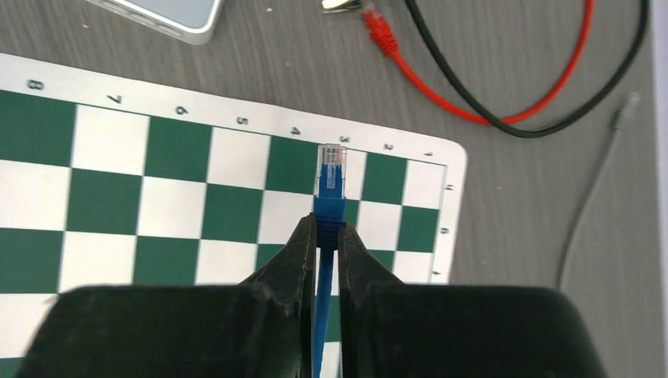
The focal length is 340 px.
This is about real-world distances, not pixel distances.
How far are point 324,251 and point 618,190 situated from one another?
0.407 m

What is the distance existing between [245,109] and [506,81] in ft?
0.753

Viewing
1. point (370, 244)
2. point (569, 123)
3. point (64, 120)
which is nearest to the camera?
point (64, 120)

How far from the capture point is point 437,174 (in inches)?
11.12

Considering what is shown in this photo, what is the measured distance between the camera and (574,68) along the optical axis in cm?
33.1

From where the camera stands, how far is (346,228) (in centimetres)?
13.0

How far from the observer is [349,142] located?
9.95 inches

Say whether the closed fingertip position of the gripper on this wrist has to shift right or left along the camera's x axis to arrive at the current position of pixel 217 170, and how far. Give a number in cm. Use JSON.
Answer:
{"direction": "left", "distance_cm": 7.5}

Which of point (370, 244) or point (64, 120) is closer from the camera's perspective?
point (64, 120)

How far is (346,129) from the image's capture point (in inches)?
9.89

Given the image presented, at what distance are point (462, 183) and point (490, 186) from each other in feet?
0.109

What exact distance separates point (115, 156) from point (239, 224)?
0.276 feet

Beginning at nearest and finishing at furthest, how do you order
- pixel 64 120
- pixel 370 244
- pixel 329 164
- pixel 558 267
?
pixel 329 164
pixel 64 120
pixel 370 244
pixel 558 267

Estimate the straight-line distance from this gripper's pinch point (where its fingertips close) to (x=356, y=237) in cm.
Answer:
2.9

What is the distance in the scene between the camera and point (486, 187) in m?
0.303

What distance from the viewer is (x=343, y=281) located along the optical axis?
83mm

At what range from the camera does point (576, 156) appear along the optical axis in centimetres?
34.2

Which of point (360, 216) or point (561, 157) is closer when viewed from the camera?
point (360, 216)

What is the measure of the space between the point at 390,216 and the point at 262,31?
0.162 metres

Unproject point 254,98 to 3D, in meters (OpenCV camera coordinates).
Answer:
(-0.055, -0.061, 0.228)

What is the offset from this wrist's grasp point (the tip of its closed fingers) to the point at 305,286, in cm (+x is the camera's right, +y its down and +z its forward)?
(-0.4, 0.6, -6.9)

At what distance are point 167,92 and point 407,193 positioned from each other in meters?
0.185

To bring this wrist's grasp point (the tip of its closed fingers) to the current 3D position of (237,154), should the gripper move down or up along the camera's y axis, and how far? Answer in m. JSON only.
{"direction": "up", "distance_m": 0.040}

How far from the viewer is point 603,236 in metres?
0.366

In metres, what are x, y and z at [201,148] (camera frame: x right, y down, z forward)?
(-0.086, -0.027, 0.218)

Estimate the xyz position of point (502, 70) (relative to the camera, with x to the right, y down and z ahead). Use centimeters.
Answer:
(14.7, -10.6, 30.0)
